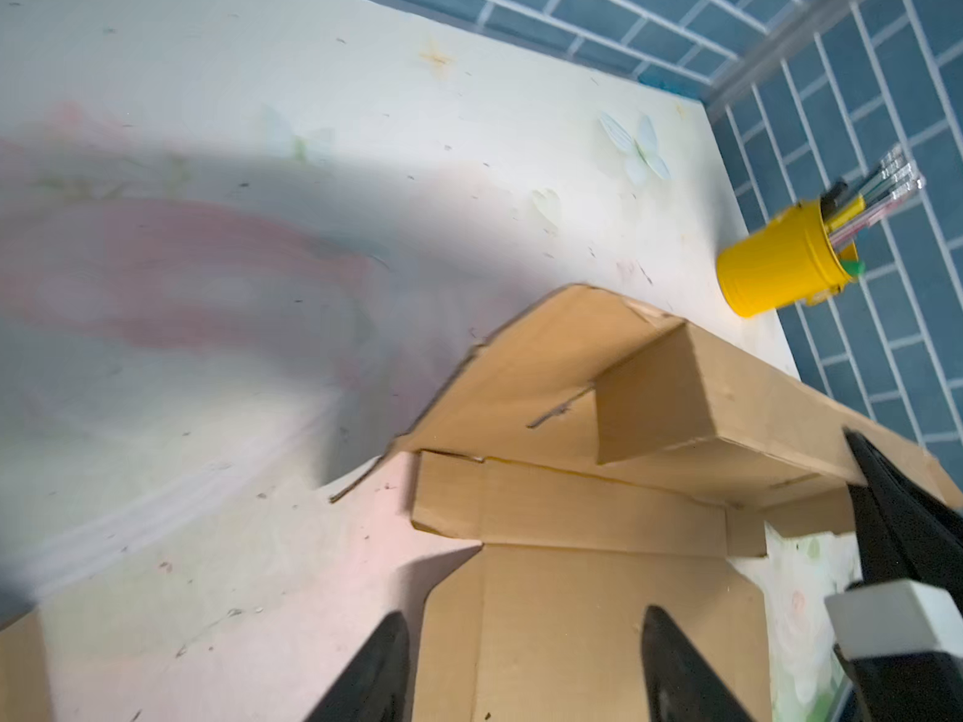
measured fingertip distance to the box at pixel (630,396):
0.11 meters
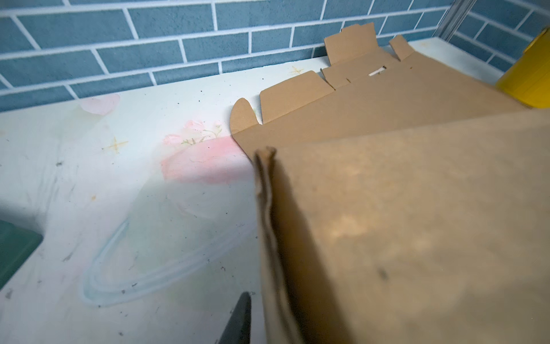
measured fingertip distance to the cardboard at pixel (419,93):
0.45 meters
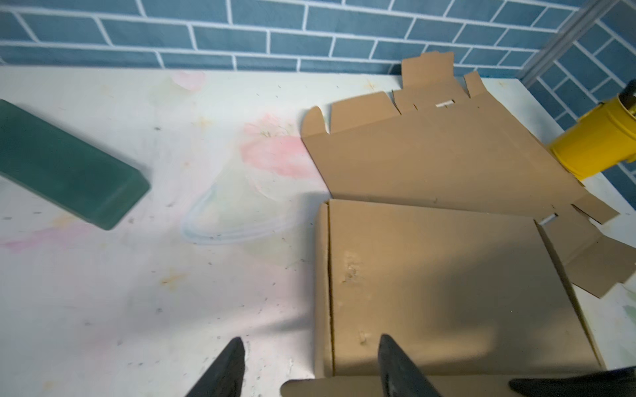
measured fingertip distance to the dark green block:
0.34 meters
